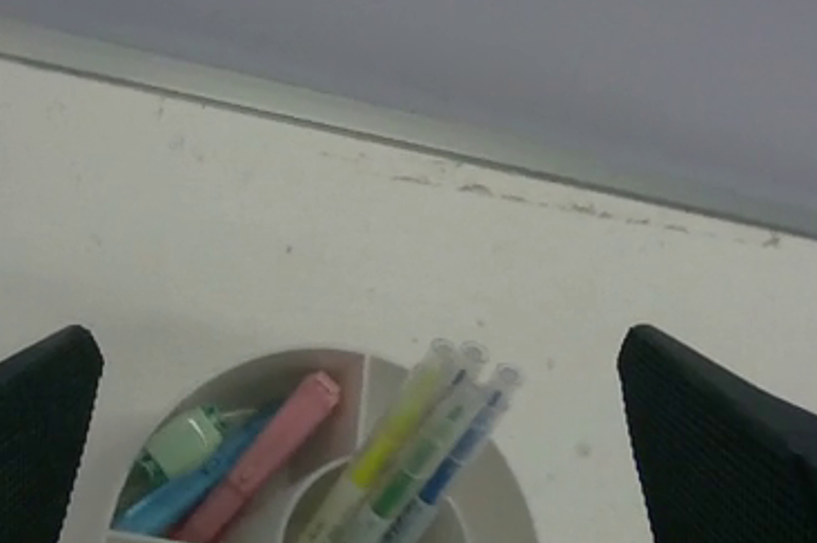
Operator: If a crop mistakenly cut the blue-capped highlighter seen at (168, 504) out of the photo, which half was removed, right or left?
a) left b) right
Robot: a)
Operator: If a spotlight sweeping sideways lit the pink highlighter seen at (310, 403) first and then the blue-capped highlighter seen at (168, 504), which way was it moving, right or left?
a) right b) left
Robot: b)
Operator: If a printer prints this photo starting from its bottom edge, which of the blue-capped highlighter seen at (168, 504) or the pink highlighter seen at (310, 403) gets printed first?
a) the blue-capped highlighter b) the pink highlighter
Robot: a)
